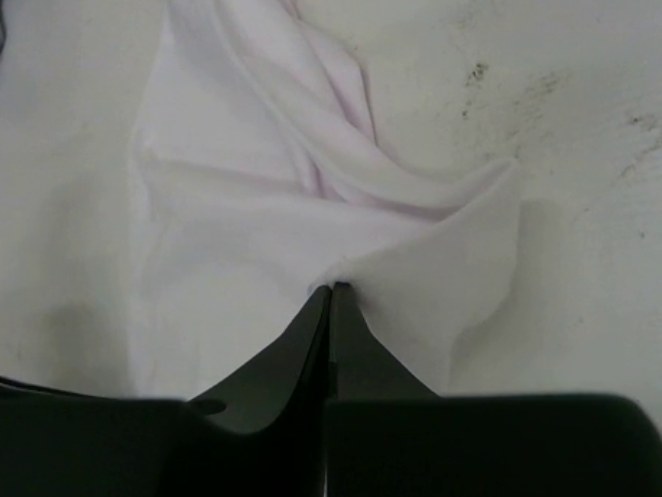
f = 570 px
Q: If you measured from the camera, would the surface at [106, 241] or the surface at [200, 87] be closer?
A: The surface at [200, 87].
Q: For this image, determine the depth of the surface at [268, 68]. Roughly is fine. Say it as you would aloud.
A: Two hundred eighty-one millimetres.
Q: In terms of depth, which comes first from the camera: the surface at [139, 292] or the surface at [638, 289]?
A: The surface at [638, 289].
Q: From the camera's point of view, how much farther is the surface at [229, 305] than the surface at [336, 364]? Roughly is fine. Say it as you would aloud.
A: Two hundred thirty-six millimetres.
